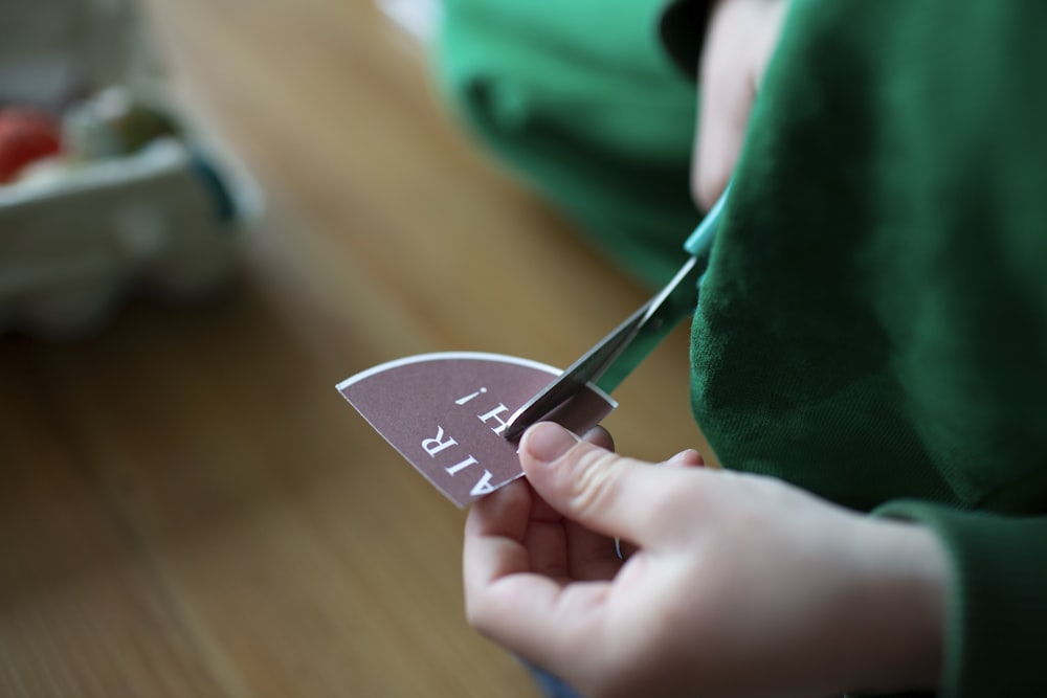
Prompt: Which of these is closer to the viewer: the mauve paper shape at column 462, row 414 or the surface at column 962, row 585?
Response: the surface at column 962, row 585

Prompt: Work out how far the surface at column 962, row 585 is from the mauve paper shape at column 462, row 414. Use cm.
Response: 14.4 centimeters

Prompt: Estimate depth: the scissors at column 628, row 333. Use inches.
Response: 17.8 inches

